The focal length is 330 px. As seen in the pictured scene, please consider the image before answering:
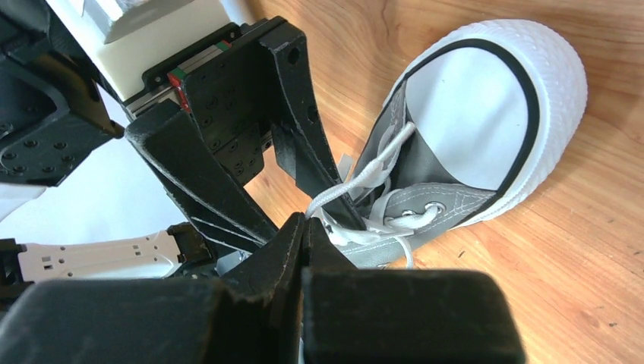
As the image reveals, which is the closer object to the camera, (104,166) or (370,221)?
(370,221)

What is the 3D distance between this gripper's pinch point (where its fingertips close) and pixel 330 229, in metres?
0.058

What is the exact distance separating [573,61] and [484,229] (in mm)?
110

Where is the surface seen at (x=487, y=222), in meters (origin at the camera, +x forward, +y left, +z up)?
(0.196, -0.102, -0.026)

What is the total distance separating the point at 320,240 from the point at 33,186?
0.692 ft

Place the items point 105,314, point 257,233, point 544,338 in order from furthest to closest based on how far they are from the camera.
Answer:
point 544,338
point 257,233
point 105,314

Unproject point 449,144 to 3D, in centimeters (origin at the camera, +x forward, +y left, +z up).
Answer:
(14.7, -5.9, 1.6)

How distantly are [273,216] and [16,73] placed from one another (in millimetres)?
353

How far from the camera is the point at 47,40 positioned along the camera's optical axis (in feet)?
0.507

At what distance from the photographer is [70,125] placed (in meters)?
0.182

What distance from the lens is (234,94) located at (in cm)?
15.5

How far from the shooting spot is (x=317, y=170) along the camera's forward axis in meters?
0.181

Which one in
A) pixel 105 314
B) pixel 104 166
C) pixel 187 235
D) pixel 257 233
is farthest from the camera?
pixel 104 166

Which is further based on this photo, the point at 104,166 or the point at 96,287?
the point at 104,166

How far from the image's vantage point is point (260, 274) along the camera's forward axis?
8.0 centimetres

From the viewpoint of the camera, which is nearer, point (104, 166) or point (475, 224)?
point (475, 224)

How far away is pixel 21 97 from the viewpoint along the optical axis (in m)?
0.168

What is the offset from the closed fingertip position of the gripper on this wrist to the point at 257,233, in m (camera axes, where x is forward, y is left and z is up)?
(0.011, 0.024, -0.008)

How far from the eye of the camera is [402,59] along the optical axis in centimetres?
20.9

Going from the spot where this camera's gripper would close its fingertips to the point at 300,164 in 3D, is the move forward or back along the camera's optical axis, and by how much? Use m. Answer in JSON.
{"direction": "forward", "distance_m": 0.042}

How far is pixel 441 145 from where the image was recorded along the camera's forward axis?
0.149m

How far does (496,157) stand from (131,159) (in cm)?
79.0

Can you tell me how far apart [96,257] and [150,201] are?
440 millimetres

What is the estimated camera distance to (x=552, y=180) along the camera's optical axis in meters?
0.159

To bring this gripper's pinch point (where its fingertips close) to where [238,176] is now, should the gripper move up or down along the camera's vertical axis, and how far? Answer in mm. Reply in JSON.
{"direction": "up", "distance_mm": 20}

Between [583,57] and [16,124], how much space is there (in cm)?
27.5

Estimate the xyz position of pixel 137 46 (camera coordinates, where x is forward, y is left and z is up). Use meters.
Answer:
(0.123, 0.069, 0.051)
